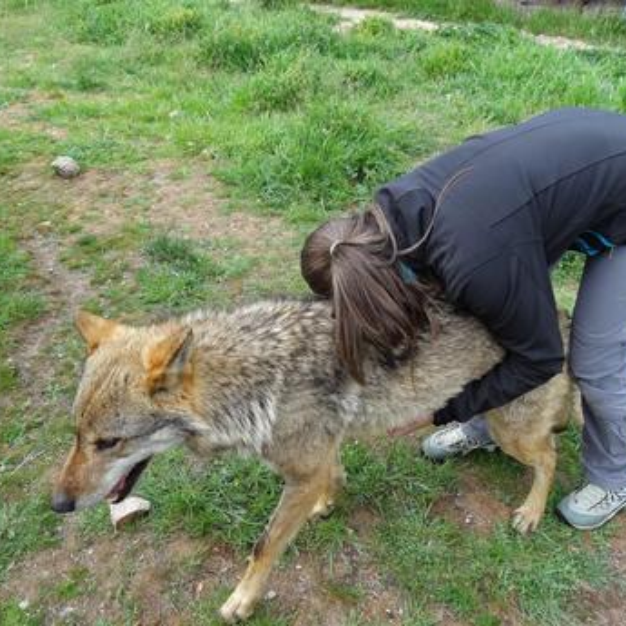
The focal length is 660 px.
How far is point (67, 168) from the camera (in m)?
6.035
